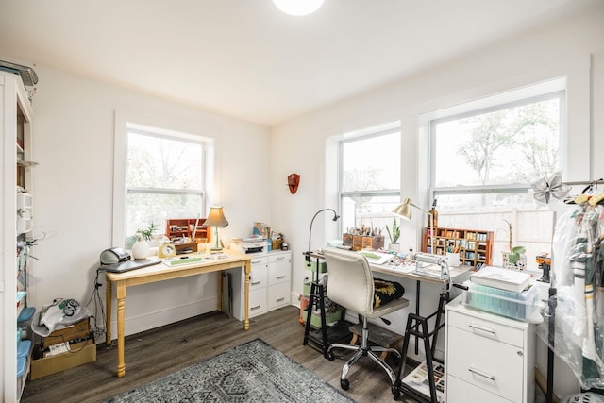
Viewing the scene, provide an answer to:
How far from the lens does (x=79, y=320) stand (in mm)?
2240

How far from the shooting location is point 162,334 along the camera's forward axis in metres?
2.77

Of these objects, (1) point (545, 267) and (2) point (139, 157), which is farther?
(2) point (139, 157)

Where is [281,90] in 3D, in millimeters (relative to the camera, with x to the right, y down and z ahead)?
(-209, -1149, 2715)

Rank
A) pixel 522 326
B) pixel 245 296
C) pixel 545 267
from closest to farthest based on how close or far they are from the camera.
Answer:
pixel 522 326, pixel 545 267, pixel 245 296

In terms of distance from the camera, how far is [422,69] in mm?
2297

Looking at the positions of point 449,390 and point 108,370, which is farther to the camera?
point 108,370

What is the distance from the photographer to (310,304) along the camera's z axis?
252cm

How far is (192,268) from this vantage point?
98.9 inches

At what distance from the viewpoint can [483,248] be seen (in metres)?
2.11

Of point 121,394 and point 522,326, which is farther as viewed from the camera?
point 121,394

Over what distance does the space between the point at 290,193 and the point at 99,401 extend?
2.67 meters

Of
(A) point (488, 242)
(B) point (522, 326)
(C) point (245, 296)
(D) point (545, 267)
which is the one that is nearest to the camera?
(B) point (522, 326)

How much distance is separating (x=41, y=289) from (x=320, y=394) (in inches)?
98.8

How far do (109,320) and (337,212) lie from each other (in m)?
2.64

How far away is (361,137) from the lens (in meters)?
3.13

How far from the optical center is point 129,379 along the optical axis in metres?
2.04

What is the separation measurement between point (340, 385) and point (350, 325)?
928 millimetres

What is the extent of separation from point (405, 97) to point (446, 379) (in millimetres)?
2262

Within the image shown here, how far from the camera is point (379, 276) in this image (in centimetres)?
271

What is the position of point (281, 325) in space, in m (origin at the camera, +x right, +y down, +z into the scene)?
(-0.23, 1.40, 2.98)

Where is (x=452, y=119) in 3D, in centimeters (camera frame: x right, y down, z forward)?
(137, -75, 240)

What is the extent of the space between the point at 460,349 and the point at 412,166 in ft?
4.91
